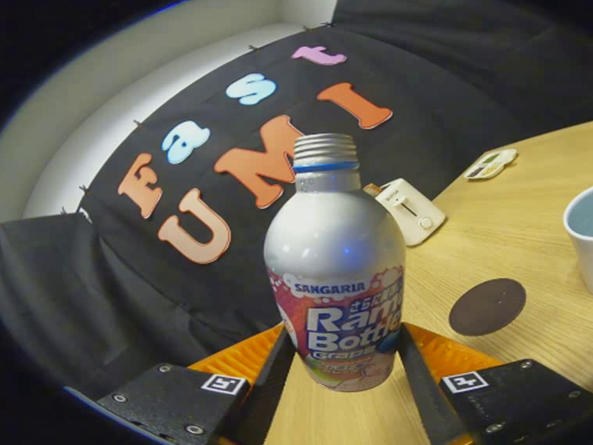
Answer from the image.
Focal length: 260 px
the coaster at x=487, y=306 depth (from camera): 0.166m
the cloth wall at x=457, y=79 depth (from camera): 0.513m
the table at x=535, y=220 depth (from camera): 0.185m
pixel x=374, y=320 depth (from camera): 0.094m
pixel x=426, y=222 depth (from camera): 0.387m
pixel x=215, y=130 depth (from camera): 0.704m
